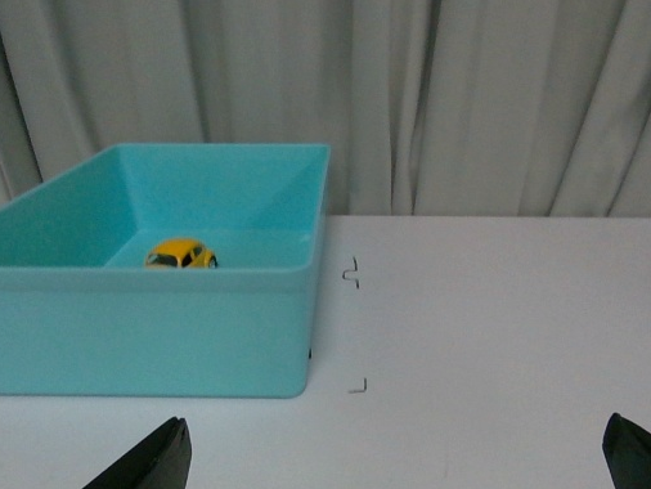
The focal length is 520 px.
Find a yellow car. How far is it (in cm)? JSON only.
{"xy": [179, 251], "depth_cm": 51.5}
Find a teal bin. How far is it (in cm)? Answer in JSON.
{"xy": [193, 326], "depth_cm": 32.8}
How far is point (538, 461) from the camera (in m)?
0.31
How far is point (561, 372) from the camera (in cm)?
39.7
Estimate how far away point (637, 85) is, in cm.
55.1
